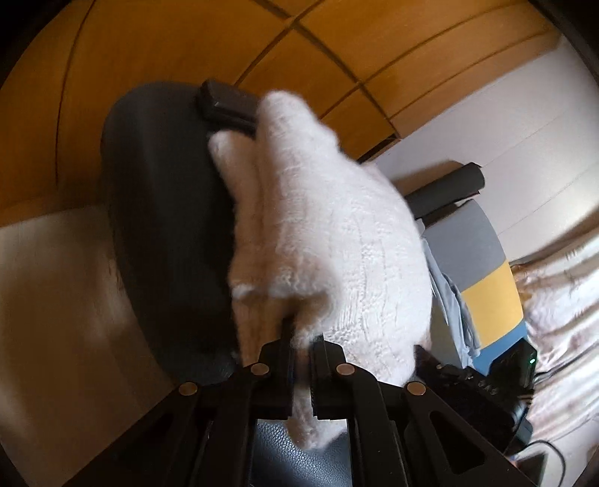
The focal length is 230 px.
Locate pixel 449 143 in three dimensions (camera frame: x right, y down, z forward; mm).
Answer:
(922, -722, 1047)

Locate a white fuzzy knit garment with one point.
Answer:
[330, 232]

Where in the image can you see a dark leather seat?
(161,210)

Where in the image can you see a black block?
[228,103]

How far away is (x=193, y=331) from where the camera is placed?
120 millimetres

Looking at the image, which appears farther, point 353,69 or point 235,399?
point 353,69

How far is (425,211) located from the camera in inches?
42.55

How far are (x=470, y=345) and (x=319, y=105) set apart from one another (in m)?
1.259

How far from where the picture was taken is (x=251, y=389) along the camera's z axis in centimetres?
6.7

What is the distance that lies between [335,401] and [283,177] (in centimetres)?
12.0

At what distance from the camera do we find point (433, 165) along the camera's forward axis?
3.765 ft

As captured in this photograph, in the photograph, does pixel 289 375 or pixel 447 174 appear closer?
pixel 289 375

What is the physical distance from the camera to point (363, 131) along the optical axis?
0.872m

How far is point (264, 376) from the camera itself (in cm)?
7.4

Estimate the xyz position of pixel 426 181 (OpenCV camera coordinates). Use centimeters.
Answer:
(78.9, -49.3, 120.1)

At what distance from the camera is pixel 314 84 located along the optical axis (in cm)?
51.0

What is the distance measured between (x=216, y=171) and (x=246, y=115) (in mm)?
91

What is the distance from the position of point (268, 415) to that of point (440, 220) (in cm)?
123.9

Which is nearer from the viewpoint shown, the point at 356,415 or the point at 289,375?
the point at 356,415

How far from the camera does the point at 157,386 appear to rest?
0.315ft
